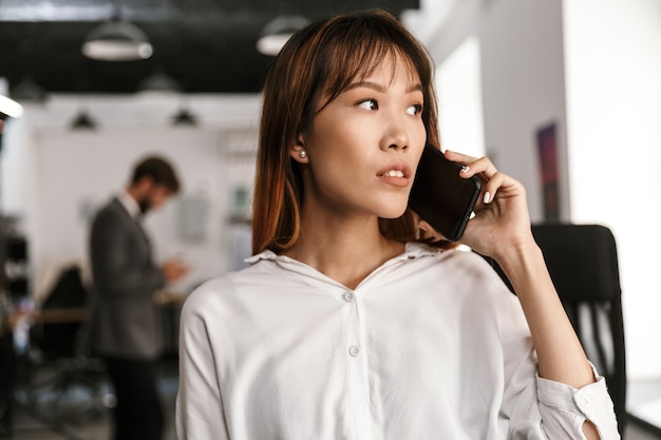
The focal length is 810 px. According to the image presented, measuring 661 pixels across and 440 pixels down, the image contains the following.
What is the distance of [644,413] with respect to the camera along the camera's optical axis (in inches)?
108

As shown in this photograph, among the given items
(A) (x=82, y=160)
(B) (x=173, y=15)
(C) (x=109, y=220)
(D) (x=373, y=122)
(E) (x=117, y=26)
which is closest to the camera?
(D) (x=373, y=122)

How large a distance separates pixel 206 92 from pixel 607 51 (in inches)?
325

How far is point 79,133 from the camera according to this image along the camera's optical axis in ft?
39.7

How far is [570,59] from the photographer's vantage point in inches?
165

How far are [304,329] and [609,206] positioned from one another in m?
3.09

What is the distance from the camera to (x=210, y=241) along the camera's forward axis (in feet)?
39.7

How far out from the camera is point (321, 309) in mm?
1413

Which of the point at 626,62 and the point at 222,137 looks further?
the point at 222,137

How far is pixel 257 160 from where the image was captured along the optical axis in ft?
5.08

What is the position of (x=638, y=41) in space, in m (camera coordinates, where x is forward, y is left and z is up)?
(4.07, -1.54, 0.89)

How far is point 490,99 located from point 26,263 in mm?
6266

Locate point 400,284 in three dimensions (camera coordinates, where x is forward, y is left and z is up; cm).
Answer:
(142, -12, -11)

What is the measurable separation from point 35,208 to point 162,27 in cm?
419

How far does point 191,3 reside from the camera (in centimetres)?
801

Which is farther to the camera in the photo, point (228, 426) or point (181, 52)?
point (181, 52)

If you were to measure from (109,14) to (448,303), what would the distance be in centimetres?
760

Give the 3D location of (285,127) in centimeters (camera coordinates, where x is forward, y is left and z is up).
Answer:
(144, 8, 16)

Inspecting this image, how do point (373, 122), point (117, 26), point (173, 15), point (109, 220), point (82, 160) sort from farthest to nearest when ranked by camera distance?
point (82, 160), point (173, 15), point (117, 26), point (109, 220), point (373, 122)

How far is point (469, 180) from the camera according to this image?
1.33m

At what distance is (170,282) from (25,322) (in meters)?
3.22

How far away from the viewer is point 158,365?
32.6 feet

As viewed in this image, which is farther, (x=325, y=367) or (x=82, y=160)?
(x=82, y=160)
